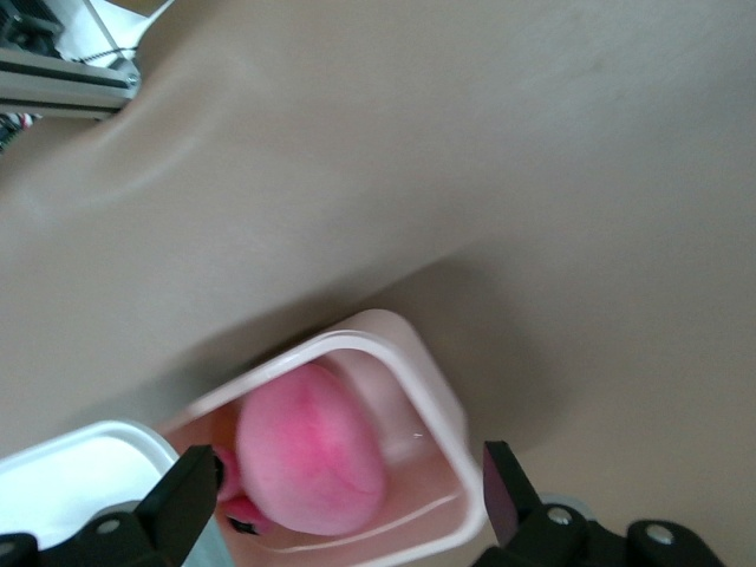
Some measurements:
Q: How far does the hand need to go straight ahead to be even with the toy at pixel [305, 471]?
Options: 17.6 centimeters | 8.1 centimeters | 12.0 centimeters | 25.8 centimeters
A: 25.8 centimeters
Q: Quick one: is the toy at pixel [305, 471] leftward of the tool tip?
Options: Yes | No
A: Yes
